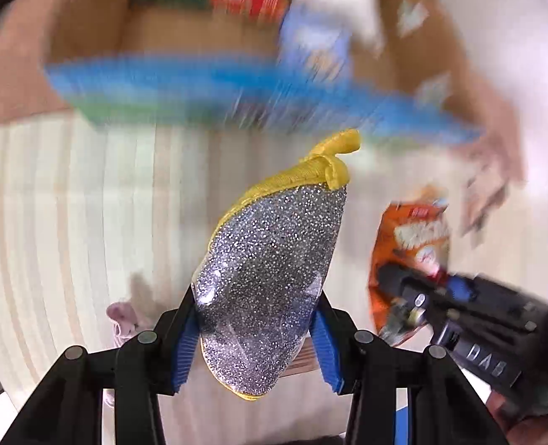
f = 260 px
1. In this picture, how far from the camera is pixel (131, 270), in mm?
185 mm
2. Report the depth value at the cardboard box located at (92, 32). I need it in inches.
4.4 in
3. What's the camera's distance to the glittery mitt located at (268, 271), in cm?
8.7 cm
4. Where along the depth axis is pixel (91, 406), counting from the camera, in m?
0.044 m
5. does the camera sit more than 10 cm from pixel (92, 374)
no
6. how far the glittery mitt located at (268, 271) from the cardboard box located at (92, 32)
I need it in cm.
20.0 cm
